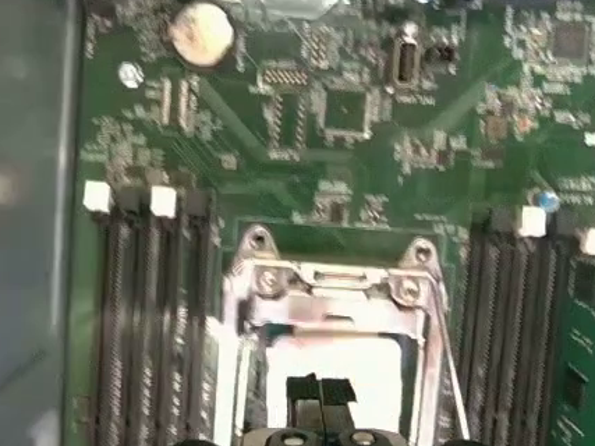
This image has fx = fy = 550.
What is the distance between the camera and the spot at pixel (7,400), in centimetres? 15.8
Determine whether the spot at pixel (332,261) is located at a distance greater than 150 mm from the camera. yes
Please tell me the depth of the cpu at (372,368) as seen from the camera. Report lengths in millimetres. 188
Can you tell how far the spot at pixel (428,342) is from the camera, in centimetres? 19.4
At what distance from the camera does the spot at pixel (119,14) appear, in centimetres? 18.0
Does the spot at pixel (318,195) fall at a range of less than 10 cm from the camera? no
